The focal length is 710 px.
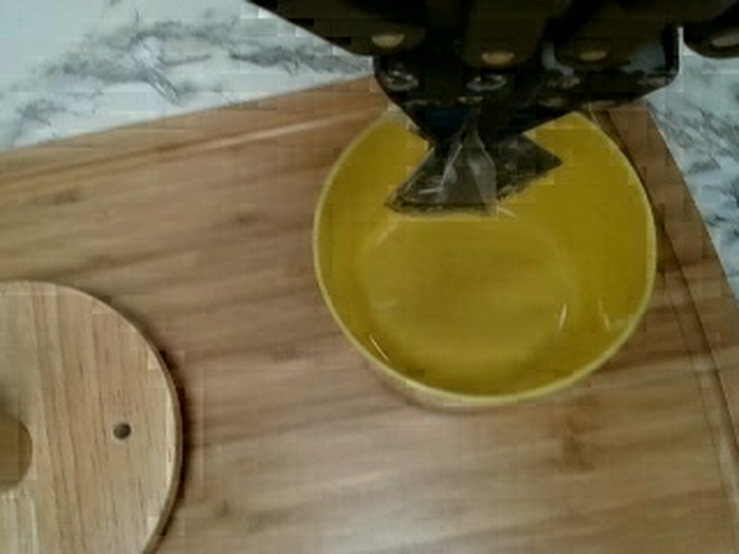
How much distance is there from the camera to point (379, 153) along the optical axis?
25.9cm

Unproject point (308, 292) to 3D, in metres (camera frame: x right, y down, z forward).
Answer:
(-0.027, 0.007, 0.315)

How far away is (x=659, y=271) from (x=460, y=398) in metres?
0.141

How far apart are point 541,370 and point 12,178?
262mm

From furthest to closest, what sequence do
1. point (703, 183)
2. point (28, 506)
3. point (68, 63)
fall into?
point (68, 63) → point (703, 183) → point (28, 506)

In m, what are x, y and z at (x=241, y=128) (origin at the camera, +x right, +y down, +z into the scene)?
(-0.063, -0.073, 0.345)

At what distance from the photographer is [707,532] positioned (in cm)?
28.1

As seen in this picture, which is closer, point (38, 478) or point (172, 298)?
point (38, 478)

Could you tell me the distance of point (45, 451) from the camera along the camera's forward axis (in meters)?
0.274

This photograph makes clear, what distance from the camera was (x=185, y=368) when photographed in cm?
30.6

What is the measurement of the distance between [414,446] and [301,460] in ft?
0.153

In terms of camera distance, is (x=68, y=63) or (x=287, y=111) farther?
(x=68, y=63)

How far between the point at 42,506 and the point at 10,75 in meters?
0.239

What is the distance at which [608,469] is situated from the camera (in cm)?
28.9

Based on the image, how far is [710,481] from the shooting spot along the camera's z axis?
0.940 feet

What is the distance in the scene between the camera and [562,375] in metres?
0.230

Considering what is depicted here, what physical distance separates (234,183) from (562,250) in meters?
0.152

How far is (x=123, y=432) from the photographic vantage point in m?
0.276

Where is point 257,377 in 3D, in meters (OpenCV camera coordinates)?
(-0.048, 0.043, 0.304)

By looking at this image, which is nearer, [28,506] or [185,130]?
[28,506]

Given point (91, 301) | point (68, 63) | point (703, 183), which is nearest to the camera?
point (91, 301)

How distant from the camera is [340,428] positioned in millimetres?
297

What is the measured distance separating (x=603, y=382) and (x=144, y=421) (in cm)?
18.7
